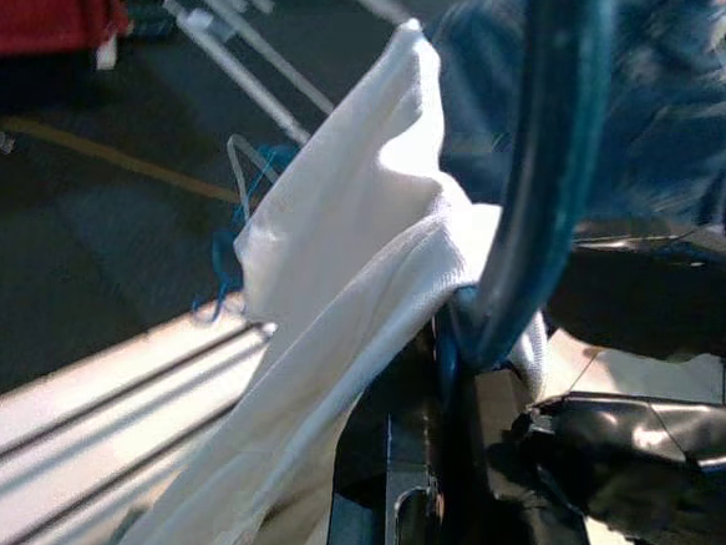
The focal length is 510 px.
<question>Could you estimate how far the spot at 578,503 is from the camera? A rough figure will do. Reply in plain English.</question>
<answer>Relative to the camera, the spot at 578,503 sits at a depth of 6 cm.</answer>
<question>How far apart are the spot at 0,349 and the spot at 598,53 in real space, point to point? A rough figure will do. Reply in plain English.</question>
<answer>The vector from the spot at 0,349 to the spot at 598,53 has a length of 100 cm.</answer>
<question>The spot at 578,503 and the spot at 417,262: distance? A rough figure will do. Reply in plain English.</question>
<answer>The direct distance between the spot at 578,503 and the spot at 417,262 works out to 4 cm.</answer>
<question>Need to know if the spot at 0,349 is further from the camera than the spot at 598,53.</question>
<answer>yes</answer>
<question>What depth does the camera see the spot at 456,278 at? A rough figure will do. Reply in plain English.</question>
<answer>From where the picture was taken, the spot at 456,278 is about 7 cm away.</answer>
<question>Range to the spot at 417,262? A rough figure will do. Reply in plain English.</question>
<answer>As far as I can tell, the spot at 417,262 is 8 cm from the camera.</answer>
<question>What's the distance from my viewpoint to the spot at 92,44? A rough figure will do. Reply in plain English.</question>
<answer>In camera coordinates, the spot at 92,44 has a depth of 112 cm.</answer>
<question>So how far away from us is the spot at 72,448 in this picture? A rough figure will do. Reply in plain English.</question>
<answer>In this image, the depth of the spot at 72,448 is roughly 80 cm.</answer>
